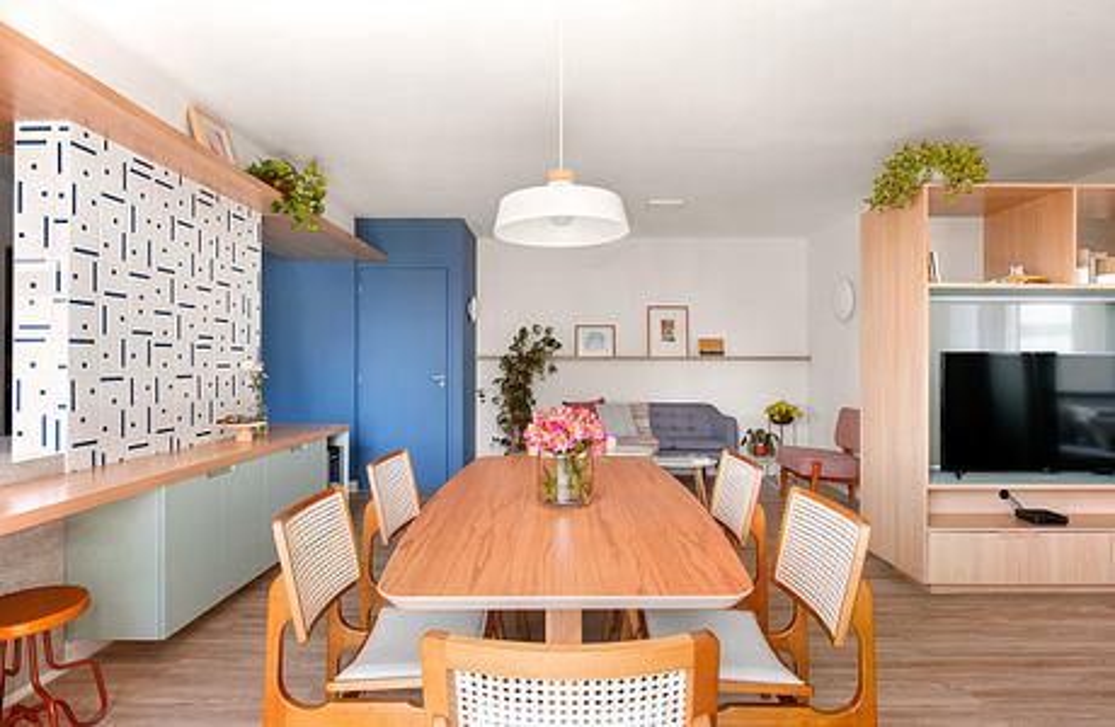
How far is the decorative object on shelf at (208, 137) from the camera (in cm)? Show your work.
Edge pixels: (189, 105), (233, 163)
True span ≈ 37.7 cm
Span in the image = √((233 - 189)² + (163 - 105)²) = 73 px
Focal length ≈ 620 px
Depth = focal length × true span / span in the image = 620 × 37.7 / 73 = 320.2 cm
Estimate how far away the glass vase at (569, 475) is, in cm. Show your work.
Edge pixels: (538, 478), (592, 478)
True span ≈ 17.4 cm
Span in the image = 592 - 538 = 54 px
Depth = focal length × true span / span in the image = 620 × 17.4 / 54 = 199.8 cm
